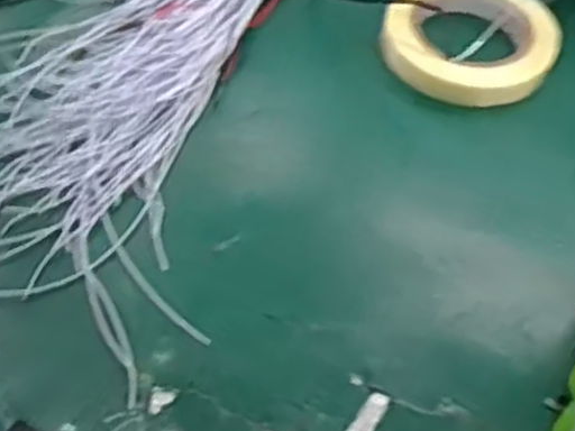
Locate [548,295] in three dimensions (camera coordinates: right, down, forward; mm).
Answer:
(148, 45, 525)

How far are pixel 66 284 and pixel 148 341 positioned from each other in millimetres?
62

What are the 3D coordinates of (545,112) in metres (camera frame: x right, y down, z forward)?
(0.178, -0.072, 0.633)

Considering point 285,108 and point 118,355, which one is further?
point 285,108

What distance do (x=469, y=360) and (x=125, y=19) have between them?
334 mm

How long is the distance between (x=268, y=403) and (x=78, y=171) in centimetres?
18.8

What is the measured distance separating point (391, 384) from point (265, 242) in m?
0.11

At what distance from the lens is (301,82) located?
0.63 meters

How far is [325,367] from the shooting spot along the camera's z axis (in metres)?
0.48

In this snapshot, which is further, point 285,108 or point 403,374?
point 285,108

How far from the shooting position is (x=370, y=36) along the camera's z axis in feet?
2.19

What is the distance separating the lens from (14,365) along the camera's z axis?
46.6 centimetres

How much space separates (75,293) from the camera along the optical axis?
0.50m

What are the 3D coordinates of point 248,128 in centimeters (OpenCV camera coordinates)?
(-2.6, -5.9, 58.7)

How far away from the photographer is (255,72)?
0.63 meters

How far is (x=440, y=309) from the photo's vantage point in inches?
20.21

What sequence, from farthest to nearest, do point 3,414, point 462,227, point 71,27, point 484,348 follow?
point 71,27
point 462,227
point 484,348
point 3,414

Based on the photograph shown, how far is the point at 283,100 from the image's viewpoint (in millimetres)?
612

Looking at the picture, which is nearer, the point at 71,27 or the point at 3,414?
the point at 3,414

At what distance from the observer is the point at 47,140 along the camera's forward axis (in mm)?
554

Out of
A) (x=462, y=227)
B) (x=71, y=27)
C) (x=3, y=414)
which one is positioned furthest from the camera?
(x=71, y=27)

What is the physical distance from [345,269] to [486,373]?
0.310 ft

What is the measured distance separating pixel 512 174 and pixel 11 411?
1.149ft
